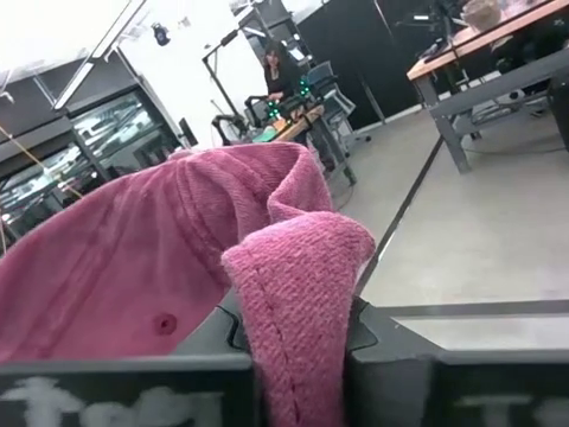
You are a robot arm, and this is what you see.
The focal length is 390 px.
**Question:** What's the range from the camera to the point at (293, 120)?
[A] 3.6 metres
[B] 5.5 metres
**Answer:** A

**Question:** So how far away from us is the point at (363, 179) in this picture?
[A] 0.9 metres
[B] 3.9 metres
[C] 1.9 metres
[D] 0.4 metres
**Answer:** B

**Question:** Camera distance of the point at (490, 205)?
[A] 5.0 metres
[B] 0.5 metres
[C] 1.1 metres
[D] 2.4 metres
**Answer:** D

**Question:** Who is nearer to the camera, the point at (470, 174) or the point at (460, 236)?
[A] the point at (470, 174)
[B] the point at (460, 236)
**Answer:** B

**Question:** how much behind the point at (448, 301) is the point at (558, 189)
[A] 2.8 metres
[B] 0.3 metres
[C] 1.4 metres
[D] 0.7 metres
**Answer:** B

